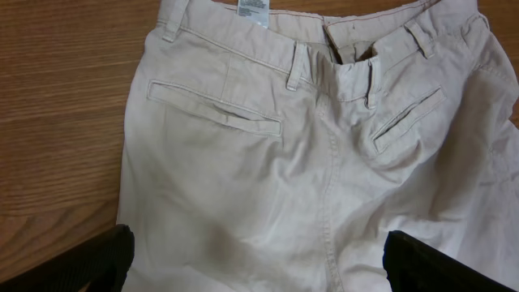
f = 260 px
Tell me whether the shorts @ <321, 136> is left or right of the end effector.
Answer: right
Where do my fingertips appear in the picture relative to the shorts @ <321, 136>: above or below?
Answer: below
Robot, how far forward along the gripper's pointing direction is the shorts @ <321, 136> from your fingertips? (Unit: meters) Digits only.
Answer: 0.208
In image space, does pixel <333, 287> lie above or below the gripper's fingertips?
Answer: below
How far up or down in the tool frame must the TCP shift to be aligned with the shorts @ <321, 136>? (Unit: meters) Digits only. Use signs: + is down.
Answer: 0.051
